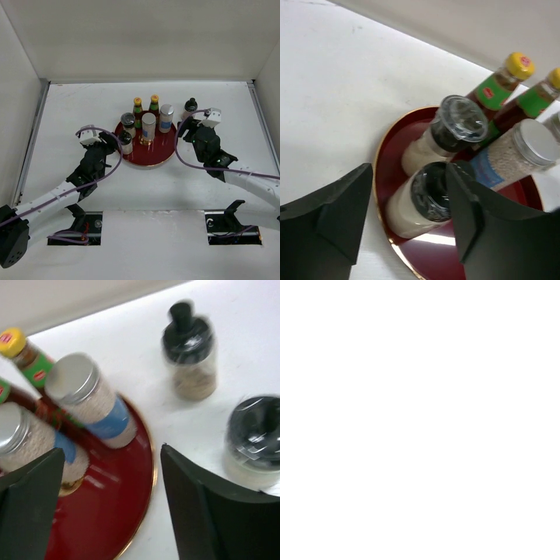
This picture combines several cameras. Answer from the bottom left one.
distance from fingertips to the knob-lidded jar @ x=188, y=353: 16.4cm
